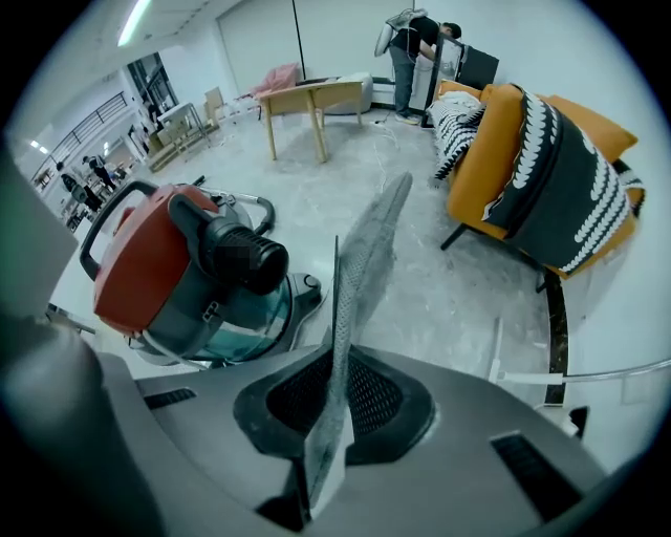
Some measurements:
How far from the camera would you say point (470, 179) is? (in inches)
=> 12.2in
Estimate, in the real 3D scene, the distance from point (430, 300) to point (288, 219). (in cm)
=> 64.4cm
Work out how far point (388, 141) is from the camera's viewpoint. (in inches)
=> 41.2in
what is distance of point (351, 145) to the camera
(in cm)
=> 101.8cm
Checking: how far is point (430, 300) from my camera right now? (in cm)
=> 46.6cm
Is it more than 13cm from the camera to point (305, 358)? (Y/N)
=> N
